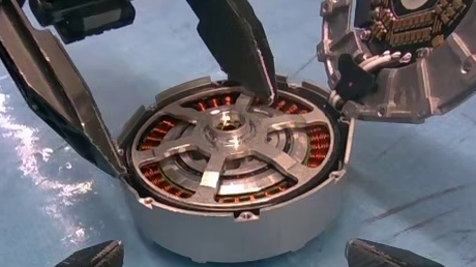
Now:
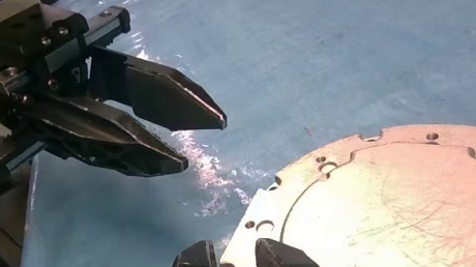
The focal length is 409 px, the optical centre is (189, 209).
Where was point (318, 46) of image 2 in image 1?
[180, 35]
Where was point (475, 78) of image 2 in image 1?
[292, 56]
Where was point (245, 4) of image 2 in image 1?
hidden
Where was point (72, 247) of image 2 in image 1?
out of view
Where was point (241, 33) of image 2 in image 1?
hidden
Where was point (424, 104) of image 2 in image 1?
hidden
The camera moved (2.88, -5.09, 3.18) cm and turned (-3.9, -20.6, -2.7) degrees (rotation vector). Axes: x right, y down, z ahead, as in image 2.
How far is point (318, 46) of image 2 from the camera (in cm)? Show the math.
Same point in image 1: (180, 35)
Lens distortion: small
Without the rotation = (180, 35) rotated by (3.9, 20.6, 2.7) degrees = (345, -8)
Shift in y = -8 - 46 = -54 px
Pixels from centre = -8 - 209 = -217 px
Depth = (focal length * move down - pixels from centre * move ahead) / shift = (409 * (-5.09) - (-217) * 3.18) / (-54) = (-2081.81 - (-690.06)) / (-54) = -1391.75 / (-54) = 25.8 cm
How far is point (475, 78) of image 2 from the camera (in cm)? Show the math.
Same point in image 1: (292, 56)
Lens distortion: small
Without the rotation = (292, 56) rotated by (3.9, 20.6, 2.7) degrees = (490, 1)
Shift in y = 1 - 78 = -77 px
Pixels from centre = 1 - 209 = -208 px
Depth = (focal length * move down - pixels from centre * move ahead) / shift = (409 * (-5.09) - (-208) * 3.18) / (-77) = (-2081.81 - (-661.44)) / (-77) = -1420.37 / (-77) = 18.4 cm
